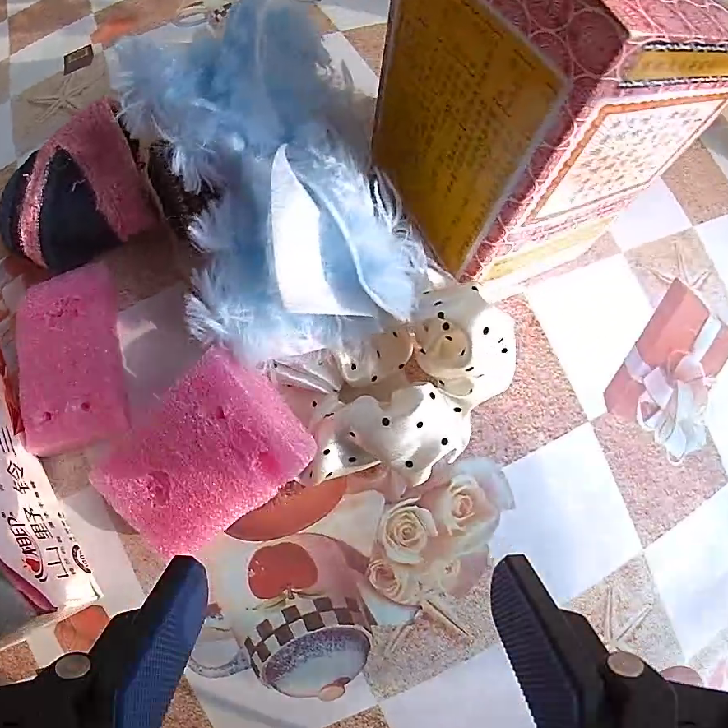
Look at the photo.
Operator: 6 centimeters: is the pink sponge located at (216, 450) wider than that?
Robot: No.
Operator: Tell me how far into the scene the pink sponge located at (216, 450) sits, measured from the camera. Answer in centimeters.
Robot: 15.0
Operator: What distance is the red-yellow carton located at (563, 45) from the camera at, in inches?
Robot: 2.8
